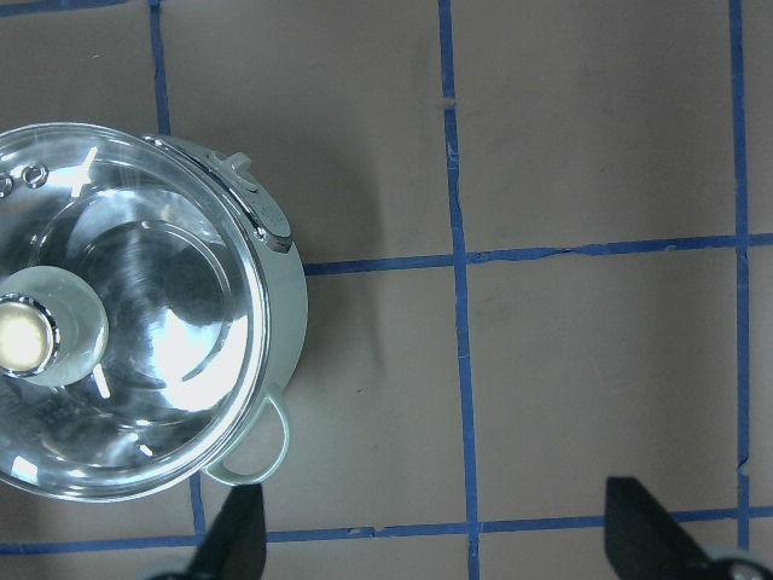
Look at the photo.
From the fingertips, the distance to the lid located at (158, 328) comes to 328 mm.
